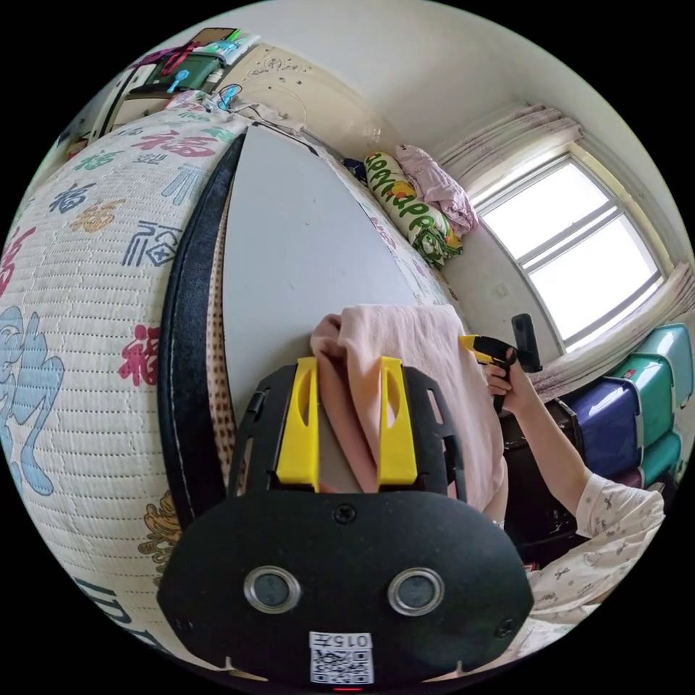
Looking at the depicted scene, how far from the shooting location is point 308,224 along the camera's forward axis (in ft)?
1.232

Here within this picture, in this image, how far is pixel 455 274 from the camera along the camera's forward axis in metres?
1.756

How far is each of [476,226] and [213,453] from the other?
7.371ft

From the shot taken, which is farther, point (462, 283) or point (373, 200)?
point (462, 283)

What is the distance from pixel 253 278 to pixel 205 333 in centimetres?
9.7

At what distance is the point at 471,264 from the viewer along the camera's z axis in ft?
5.352

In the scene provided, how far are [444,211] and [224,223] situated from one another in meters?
1.696

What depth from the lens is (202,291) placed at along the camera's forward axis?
0.176m

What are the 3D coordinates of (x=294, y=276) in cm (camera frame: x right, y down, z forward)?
(-8.0, -11.3, 27.7)

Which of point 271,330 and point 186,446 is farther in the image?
point 271,330

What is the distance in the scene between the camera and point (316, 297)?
0.291 m

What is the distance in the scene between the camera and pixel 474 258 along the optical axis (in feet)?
5.245

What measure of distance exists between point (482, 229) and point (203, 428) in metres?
2.311

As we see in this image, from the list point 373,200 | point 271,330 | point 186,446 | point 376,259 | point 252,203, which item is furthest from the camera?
point 373,200

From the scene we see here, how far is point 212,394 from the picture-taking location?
15.0 centimetres

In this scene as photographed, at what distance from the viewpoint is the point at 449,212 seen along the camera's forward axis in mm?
1288

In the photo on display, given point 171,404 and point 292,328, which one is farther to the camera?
point 292,328

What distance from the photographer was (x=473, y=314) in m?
1.670

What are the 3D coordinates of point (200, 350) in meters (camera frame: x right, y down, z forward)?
(-0.136, -0.004, 0.156)

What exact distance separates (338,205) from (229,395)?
0.672 meters

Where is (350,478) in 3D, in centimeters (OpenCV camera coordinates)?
(0.1, 12.4, 18.4)

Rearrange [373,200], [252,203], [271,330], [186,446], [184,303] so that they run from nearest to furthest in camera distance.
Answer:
[186,446], [184,303], [271,330], [252,203], [373,200]

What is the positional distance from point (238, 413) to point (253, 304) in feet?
0.397
